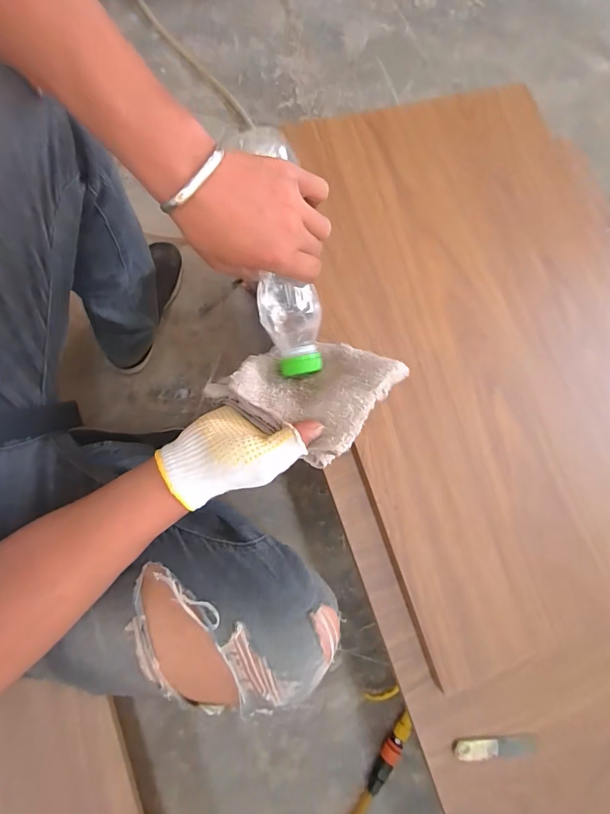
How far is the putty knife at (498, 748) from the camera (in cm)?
43.7
